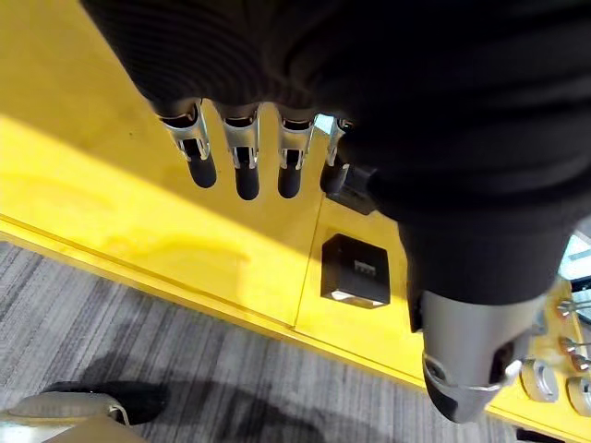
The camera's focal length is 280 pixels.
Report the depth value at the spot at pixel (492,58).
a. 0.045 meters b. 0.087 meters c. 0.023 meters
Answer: a
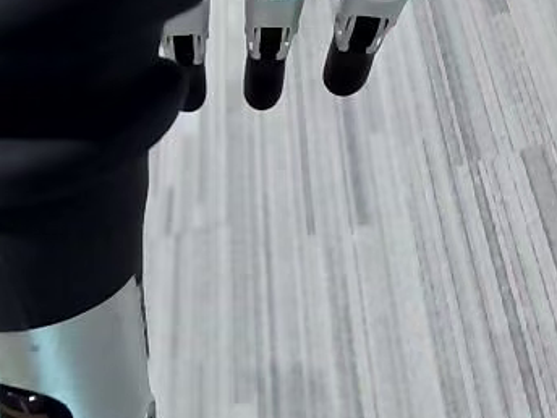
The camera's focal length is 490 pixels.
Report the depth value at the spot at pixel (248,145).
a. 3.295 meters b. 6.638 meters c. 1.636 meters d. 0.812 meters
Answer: d
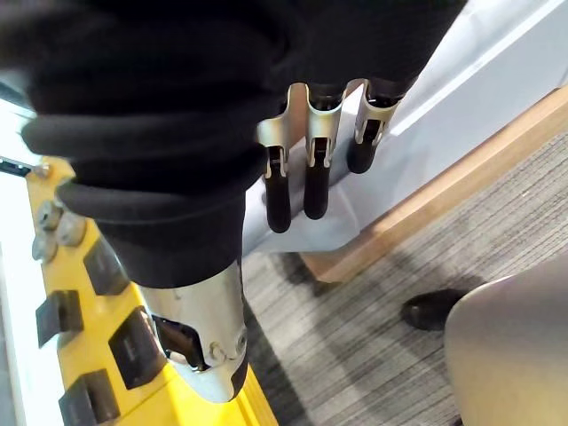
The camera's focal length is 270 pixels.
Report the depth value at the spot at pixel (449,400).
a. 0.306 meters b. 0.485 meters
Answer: b
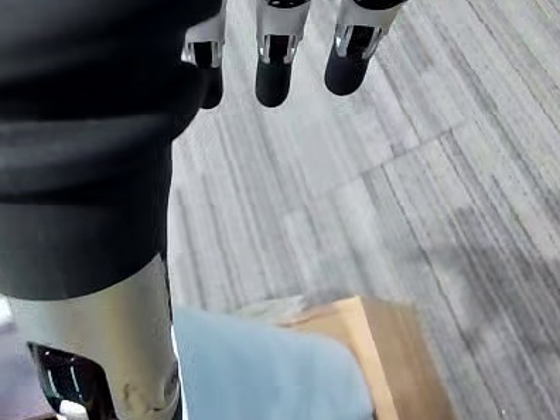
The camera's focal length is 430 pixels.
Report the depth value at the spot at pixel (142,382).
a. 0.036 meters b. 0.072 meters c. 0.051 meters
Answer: b
